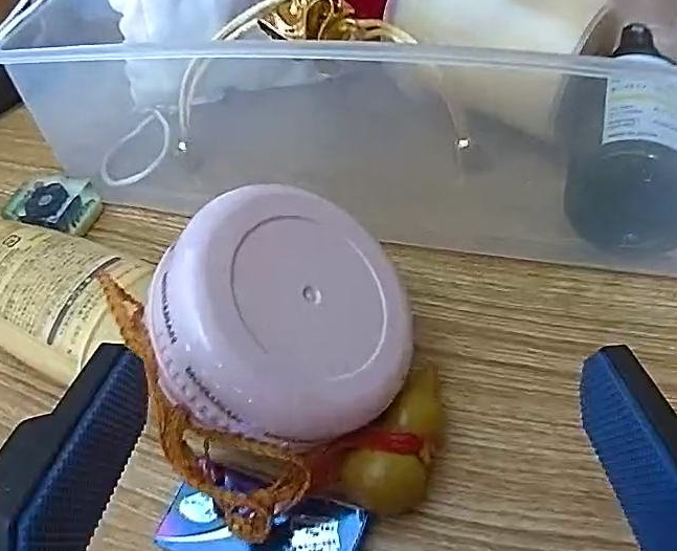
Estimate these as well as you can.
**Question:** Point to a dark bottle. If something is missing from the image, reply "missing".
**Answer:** (637, 142)

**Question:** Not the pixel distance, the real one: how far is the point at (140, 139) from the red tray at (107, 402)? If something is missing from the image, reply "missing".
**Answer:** missing

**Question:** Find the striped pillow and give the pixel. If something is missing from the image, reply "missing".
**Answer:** missing

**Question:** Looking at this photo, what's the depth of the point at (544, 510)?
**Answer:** Roughly 144 mm

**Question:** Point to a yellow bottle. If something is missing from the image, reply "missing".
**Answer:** (36, 300)

